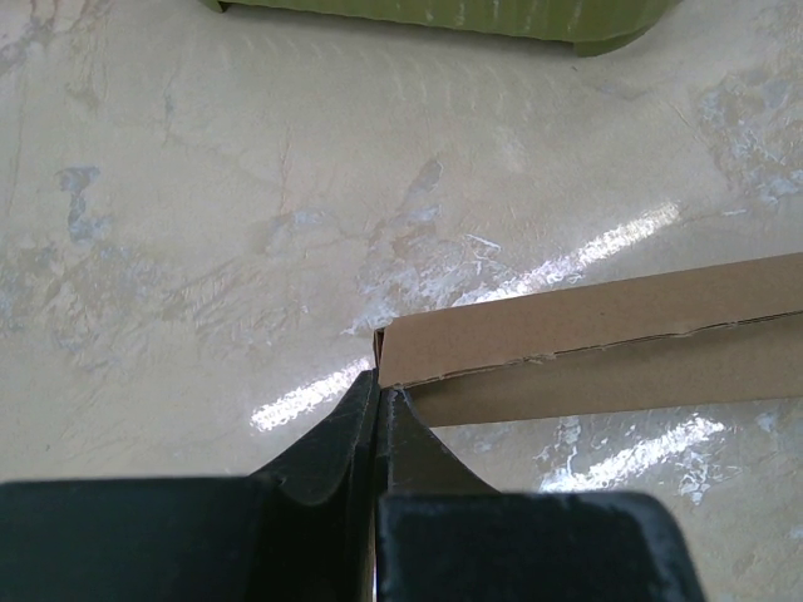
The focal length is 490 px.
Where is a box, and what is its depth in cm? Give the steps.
Location: (686, 350)
Opposite edges: (586, 286), (599, 412)
Size in pixels = sqrt((599 - 586)**2 + (412 - 286)**2) = 127 px
Actual size ~ 3.8 cm
Distance = focal length * actual size / size in pixels = 490 * 3.8 / 127 = 14.7 cm
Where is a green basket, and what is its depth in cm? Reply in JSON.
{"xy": [597, 25], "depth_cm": 25.1}
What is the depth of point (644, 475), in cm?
25.5
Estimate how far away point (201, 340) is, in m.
0.30
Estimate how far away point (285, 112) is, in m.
0.32
